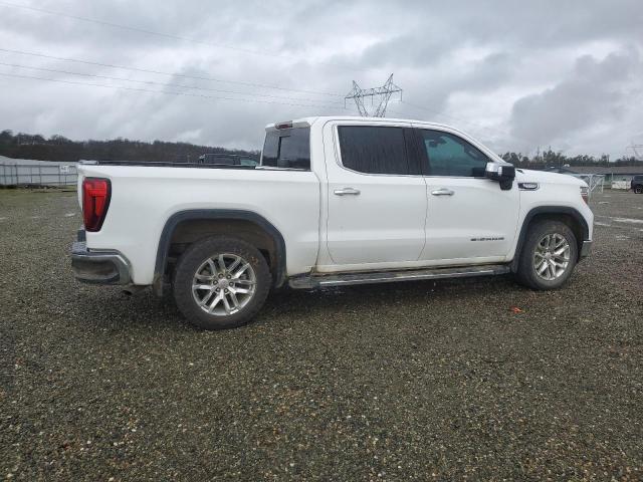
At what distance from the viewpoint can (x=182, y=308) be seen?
402cm

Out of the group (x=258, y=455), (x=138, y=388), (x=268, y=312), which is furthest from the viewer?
(x=268, y=312)

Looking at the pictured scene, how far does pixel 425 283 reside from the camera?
19.5ft

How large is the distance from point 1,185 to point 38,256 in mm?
34119

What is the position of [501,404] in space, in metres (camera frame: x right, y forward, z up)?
(1.11, 3.02, -1.00)

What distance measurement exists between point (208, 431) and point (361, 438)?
831mm

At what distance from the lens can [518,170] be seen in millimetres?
5426

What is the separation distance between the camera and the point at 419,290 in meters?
5.60

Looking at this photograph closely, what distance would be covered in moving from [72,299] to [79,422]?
8.79 feet

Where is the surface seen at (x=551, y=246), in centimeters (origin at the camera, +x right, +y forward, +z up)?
(258, 553, -6)

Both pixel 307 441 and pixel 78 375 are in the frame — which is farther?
pixel 78 375

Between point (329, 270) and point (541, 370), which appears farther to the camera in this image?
point (329, 270)

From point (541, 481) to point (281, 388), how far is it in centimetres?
157

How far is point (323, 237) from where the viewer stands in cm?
438

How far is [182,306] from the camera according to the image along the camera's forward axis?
13.2 ft

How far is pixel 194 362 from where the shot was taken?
357cm

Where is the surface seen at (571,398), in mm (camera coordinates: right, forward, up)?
(1576, 3102, -992)

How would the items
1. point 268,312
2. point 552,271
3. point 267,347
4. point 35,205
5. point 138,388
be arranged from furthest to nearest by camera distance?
point 35,205
point 552,271
point 268,312
point 267,347
point 138,388

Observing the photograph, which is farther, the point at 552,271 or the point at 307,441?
the point at 552,271

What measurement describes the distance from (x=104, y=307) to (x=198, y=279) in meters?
1.36

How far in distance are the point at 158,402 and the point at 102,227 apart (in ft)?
4.87

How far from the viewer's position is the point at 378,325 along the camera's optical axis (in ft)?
14.4

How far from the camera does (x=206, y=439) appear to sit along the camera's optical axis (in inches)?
103
